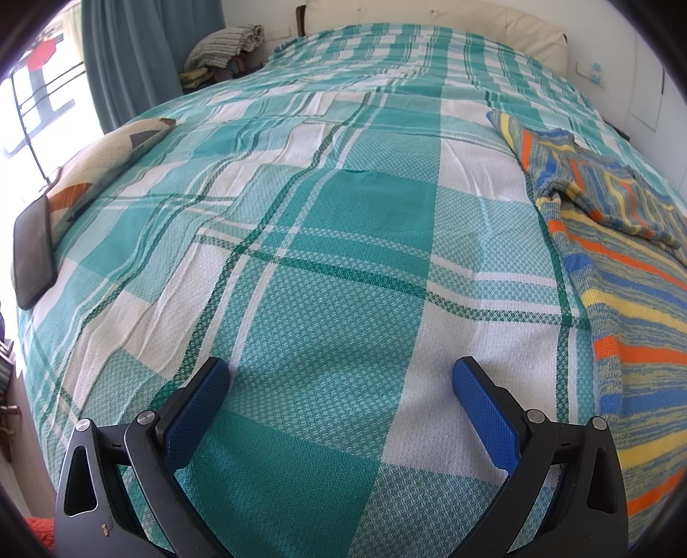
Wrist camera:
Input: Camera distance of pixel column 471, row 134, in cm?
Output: Roughly 20.5 centimeters.
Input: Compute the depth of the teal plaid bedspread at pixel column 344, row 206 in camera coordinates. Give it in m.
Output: About 0.148 meters.
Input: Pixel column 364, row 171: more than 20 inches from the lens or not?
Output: Nope.
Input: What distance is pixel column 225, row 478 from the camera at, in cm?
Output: Maybe 6.8 centimeters.
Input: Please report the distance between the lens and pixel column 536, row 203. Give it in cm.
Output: Depth: 13.7 centimeters.
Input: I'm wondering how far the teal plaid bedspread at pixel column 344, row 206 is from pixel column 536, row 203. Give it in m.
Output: Around 0.132 meters.
